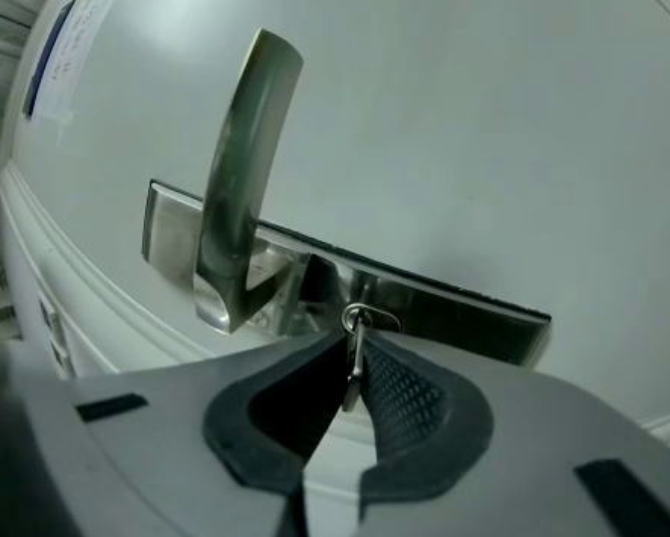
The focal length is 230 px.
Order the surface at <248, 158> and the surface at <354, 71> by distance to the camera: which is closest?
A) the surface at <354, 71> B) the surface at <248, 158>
B
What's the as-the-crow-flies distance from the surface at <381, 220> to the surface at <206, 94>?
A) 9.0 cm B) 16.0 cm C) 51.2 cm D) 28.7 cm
B
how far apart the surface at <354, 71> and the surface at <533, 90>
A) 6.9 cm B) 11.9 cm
B
